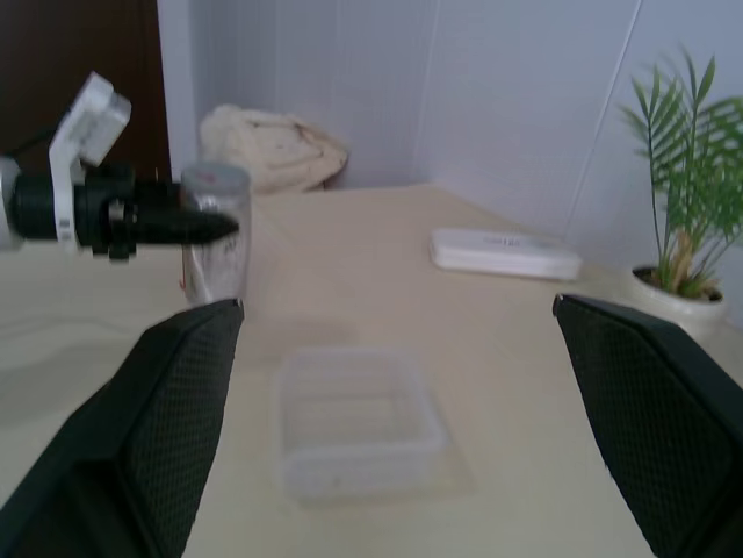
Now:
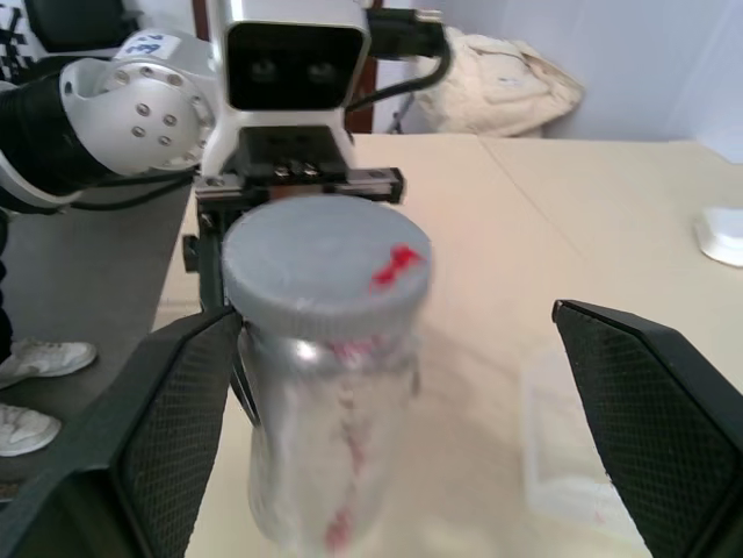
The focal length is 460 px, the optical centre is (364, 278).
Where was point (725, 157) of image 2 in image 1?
[451, 192]
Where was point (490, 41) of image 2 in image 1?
[264, 115]
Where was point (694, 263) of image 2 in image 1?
[430, 273]
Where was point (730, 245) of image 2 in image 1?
[450, 256]
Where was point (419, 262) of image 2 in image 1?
moved
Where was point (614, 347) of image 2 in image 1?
on the gripper
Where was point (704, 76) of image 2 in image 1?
[424, 134]
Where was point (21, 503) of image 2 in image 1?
on the gripper
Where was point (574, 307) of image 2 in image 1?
on the gripper
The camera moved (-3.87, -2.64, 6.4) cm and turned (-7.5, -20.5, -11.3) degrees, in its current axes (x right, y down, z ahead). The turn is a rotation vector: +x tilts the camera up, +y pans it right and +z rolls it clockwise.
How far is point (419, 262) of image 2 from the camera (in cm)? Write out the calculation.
In image 1: it moved, so can't triangulate
Estimated depth ~ 9.7 cm
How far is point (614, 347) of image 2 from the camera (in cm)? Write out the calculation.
In image 1: it moves with the camera, so can't triangulate
Estimated depth ~ 8.1 cm
